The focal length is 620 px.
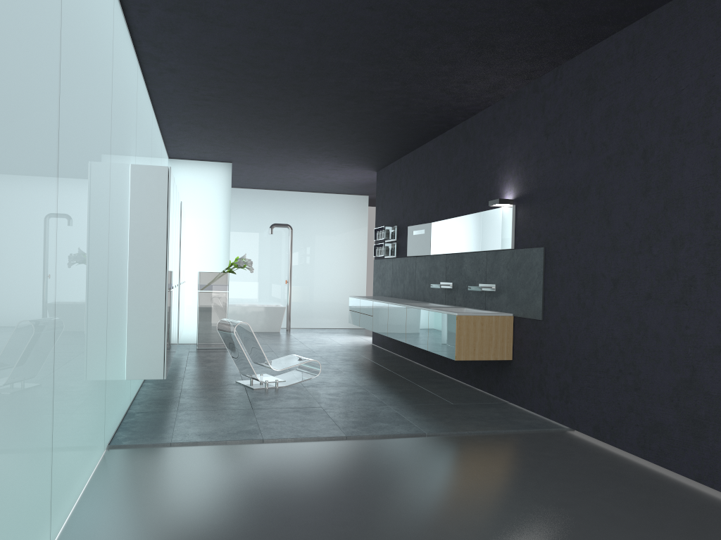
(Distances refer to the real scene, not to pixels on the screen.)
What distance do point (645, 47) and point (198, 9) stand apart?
12.7 ft

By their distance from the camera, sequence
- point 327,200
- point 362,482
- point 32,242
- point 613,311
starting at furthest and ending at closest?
point 327,200, point 613,311, point 362,482, point 32,242

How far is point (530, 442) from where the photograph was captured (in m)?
5.80

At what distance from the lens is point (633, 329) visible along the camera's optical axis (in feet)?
17.8

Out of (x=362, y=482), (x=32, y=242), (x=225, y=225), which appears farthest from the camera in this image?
(x=225, y=225)

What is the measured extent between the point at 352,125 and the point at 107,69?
5.12 metres

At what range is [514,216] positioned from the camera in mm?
7529

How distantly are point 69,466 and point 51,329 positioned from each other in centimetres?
103

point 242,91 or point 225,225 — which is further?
point 225,225

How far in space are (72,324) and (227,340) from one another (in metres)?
4.50

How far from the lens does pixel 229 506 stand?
4.02 m

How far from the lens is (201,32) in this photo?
599cm

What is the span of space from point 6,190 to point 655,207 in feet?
15.5

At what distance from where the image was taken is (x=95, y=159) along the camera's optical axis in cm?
438

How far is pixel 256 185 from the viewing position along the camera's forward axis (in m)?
16.2

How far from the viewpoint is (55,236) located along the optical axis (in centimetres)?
328

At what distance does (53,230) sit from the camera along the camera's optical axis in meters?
3.23

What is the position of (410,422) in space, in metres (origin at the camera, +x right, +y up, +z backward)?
(0.51, -1.43, -6.38)

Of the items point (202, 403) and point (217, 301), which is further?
point (217, 301)

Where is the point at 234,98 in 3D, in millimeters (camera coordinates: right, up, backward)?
(-1667, 2441, -8235)

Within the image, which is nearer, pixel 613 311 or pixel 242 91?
pixel 613 311

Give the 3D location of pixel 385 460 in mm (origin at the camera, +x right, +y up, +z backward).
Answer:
(205, -1451, -5122)

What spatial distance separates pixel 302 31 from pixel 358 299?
21.7ft
